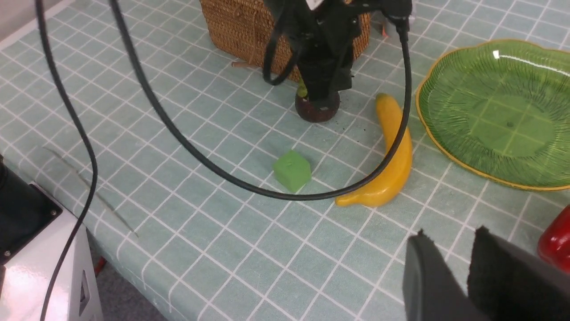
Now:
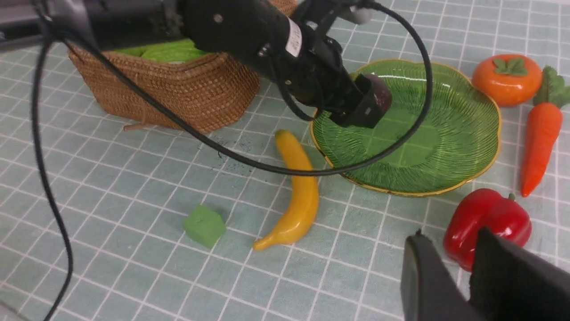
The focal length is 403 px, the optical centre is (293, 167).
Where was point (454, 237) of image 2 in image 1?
[553, 239]
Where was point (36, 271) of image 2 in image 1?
[134, 178]
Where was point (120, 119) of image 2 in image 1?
[227, 55]
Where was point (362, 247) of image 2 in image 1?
[447, 227]
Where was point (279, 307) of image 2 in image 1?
[351, 263]
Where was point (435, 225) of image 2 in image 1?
[530, 223]
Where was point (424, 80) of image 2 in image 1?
[550, 69]
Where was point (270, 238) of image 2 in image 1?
[355, 197]
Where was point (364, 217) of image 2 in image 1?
[454, 197]
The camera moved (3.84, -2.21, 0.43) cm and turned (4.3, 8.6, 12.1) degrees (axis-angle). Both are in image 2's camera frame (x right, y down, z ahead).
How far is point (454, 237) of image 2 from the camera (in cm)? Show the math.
In image 1: (553, 239)
Lens distortion: small
With the camera's turn undone = (553, 239) rotated by (-4.3, -8.6, -12.1) degrees = (488, 217)
Parallax in x = 488 − 454 = 34 px
Pixels from centre = 488 − 293 = 195 px
Depth = (focal length × move right − pixels from centre × move ahead) / parallax = (403 × 3.84 − 195 × 0.43) / 34 = (1547.52 − 83.85) / 34 = 1463.67 / 34 = 43.0 cm
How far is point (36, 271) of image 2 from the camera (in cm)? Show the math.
In image 1: (134, 178)
Lens distortion: small
With the camera's turn undone = (134, 178) rotated by (-4.3, -8.6, -12.1) degrees = (68, 253)
Parallax in x = 68 − 36 = 32 px
Pixels from centre = 68 − 293 = -225 px
Depth = (focal length × move right − pixels from centre × move ahead) / parallax = (403 × 3.84 − (-225) × 0.43) / 32 = (1547.52 − (-96.75)) / 32 = 1644.27 / 32 = 51.4 cm
